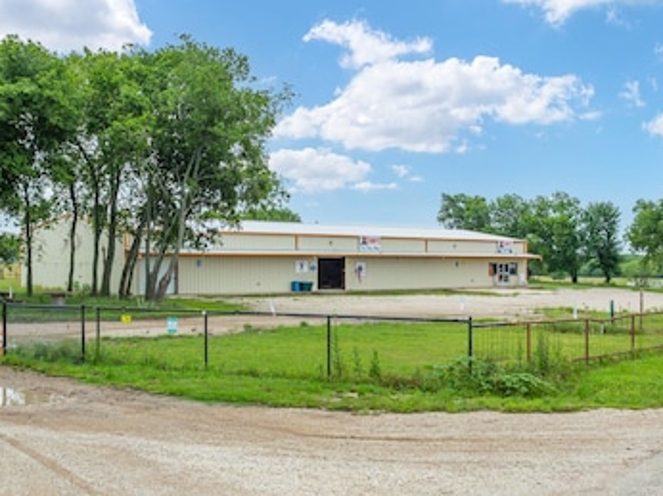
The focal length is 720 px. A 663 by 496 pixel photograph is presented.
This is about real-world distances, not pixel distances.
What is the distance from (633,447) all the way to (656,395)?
357 cm

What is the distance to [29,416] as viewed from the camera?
9.53 metres

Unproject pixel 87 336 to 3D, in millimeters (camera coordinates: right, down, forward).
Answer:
(-6631, 2385, 18706)

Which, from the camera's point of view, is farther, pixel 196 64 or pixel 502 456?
pixel 196 64

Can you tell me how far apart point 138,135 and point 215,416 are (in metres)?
22.6

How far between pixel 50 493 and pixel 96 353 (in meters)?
8.38

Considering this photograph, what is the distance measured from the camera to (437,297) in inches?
1752

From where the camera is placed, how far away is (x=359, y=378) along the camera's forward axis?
12.3m

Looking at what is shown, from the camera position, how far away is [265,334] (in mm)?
20831

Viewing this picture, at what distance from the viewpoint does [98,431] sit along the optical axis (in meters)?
8.71

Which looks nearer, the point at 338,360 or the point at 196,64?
the point at 338,360

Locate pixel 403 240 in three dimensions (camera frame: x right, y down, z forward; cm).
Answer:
(524, -56, 5497)

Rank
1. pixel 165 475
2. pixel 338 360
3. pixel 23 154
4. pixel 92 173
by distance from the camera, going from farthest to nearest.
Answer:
pixel 92 173 > pixel 23 154 > pixel 338 360 > pixel 165 475

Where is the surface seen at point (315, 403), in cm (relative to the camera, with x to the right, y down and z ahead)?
(-26, 232, 1067)

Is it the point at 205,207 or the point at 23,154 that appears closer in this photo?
the point at 23,154

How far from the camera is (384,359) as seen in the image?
617 inches

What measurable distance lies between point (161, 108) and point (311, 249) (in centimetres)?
1863

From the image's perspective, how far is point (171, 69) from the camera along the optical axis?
3409cm

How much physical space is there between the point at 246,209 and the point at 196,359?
2290 cm

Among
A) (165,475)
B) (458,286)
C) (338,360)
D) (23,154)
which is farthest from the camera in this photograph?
(458,286)

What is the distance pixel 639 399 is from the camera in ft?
37.8

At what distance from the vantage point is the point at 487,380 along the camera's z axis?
1195cm

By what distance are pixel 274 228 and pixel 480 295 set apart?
593 inches
